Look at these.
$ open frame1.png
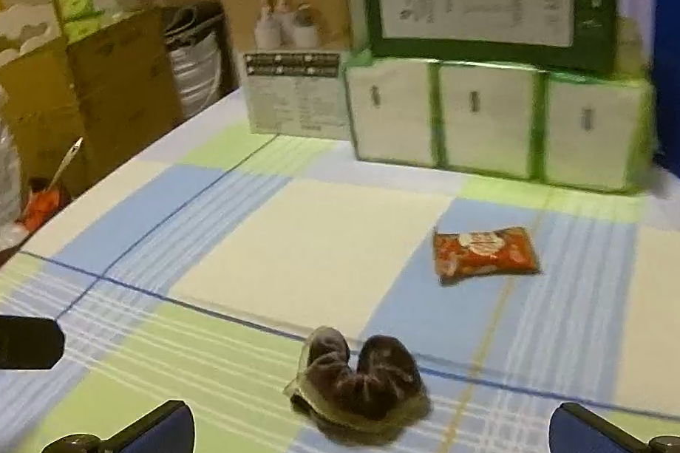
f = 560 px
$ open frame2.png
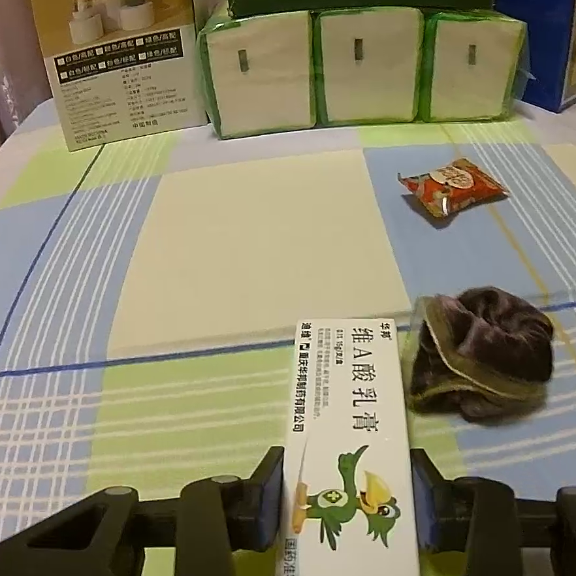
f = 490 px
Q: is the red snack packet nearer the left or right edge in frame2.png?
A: Right
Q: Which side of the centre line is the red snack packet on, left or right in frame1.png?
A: Right
